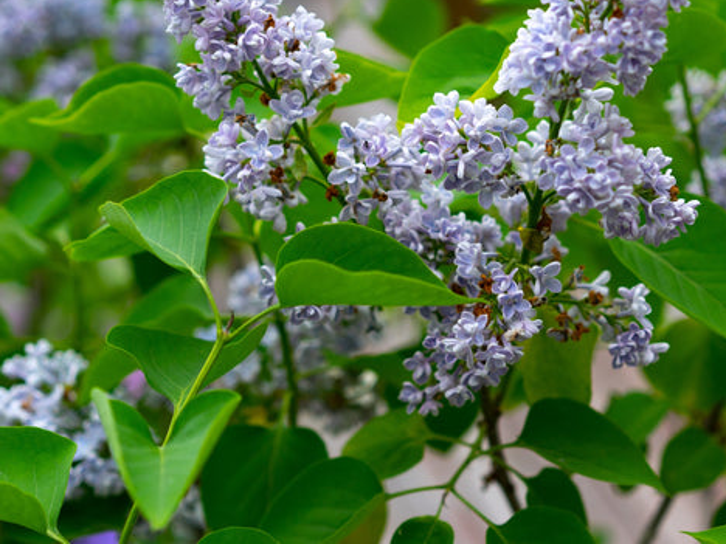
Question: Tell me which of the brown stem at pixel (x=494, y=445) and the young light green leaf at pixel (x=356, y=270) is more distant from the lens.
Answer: the brown stem

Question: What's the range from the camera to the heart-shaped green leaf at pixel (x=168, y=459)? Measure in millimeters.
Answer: 587 millimeters

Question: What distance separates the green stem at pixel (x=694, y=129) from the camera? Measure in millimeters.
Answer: 792 millimeters

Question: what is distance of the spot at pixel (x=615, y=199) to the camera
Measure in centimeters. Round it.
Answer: 63 centimeters

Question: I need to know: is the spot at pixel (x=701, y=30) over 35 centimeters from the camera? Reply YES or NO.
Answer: YES

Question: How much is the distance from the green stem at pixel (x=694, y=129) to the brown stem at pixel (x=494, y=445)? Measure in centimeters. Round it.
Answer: 17 centimeters

